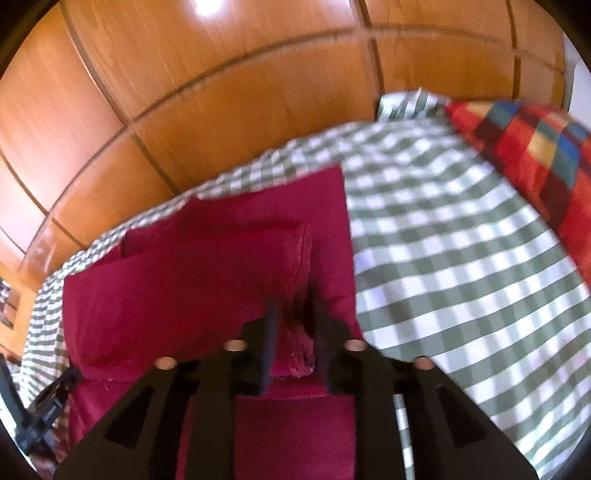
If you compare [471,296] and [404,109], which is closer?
[471,296]

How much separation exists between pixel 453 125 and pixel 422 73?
4.66 inches

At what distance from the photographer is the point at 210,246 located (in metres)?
0.157

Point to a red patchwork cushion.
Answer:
(536, 155)

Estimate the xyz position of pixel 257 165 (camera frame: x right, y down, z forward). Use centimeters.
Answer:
(-4.8, -10.3, 26.8)

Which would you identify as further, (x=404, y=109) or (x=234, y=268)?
(x=404, y=109)

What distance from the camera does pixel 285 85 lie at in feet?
0.836

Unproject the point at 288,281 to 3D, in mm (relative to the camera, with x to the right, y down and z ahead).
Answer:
(-4, 19, 130)

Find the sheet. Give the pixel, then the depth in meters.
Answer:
(443,259), 0.142 meters

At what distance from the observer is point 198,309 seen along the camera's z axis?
13.1 centimetres

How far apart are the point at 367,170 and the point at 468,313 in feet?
0.527

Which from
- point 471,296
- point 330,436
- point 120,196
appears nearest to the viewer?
point 330,436

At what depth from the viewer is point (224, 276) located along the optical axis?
141mm

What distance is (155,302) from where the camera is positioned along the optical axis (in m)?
0.144

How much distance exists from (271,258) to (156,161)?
1.013 feet

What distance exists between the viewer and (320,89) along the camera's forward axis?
26.4 cm

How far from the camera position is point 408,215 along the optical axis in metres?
0.172

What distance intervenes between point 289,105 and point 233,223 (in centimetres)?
20.2

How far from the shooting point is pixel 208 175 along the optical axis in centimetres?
34.6
